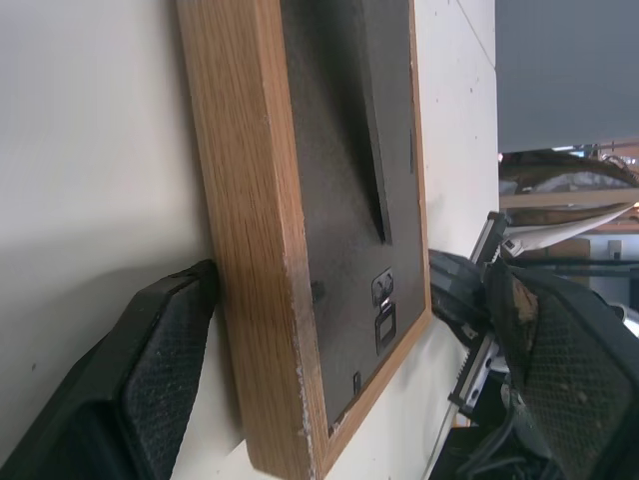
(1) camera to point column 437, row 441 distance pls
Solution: 0.312 metres
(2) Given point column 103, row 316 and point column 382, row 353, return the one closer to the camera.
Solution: point column 103, row 316
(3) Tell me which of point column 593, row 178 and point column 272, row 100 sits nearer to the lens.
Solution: point column 272, row 100
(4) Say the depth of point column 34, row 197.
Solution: 0.069 metres
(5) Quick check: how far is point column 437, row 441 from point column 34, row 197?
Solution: 0.328 metres
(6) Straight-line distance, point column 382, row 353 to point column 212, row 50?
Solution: 0.107 metres
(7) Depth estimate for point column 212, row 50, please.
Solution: 0.083 metres
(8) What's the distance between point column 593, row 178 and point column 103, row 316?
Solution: 1.285 metres
